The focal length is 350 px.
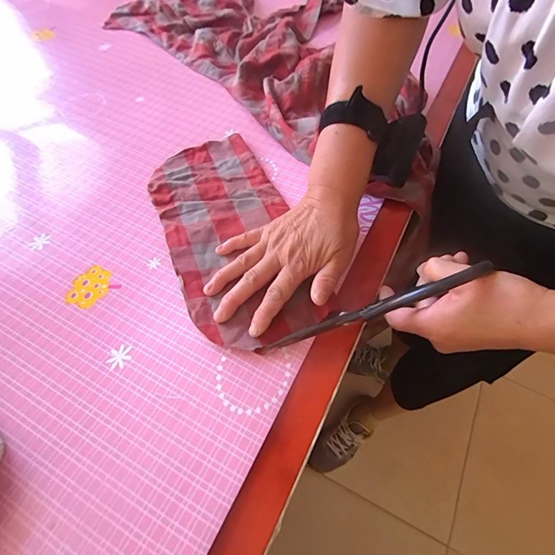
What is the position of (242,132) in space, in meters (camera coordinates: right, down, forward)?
(-0.049, -0.198, 0.474)

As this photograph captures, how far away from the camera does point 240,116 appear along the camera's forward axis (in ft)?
1.629

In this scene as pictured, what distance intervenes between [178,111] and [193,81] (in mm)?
77

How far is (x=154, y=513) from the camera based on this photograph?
0.250m

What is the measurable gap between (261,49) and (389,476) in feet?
3.393

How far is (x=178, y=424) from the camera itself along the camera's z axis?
0.282m

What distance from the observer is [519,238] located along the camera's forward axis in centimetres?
43.6

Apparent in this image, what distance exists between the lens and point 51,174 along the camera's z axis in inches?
16.56

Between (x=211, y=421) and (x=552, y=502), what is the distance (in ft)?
3.574

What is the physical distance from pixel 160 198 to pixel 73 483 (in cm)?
28.4

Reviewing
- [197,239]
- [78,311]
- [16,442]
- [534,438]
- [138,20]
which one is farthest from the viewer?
[534,438]

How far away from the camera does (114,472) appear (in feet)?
0.858

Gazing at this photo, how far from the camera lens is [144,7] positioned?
2.119ft

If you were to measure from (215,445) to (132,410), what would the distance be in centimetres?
7.5

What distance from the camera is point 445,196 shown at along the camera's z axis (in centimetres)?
49.2

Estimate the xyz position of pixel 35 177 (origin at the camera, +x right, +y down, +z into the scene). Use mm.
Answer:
(-291, -120, 417)

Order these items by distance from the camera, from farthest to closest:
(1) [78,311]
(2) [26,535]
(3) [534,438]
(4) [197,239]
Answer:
(3) [534,438] → (4) [197,239] → (1) [78,311] → (2) [26,535]

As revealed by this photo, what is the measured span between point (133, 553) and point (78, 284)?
234mm

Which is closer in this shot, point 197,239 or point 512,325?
point 512,325

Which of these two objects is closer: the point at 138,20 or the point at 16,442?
the point at 16,442

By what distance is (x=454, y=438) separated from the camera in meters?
0.979

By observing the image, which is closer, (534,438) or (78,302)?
(78,302)

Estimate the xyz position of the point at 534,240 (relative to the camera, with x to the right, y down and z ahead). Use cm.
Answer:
(31.7, -4.5, 42.7)
